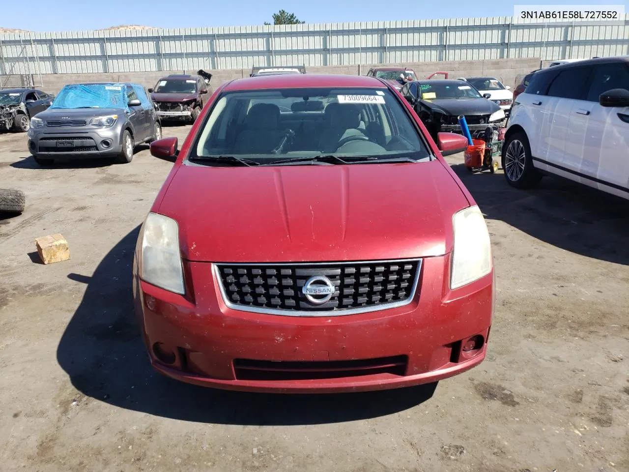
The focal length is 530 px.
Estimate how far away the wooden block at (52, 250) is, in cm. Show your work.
Edge pixels: (37, 252), (68, 245)
True span ~ 31.0 cm
Apparent span = sqrt((68 - 37)**2 + (252 - 245)**2) = 32 px
Distance from the camera = focal length * true span / apparent span = 530 * 31.0 / 32 = 513.4 cm
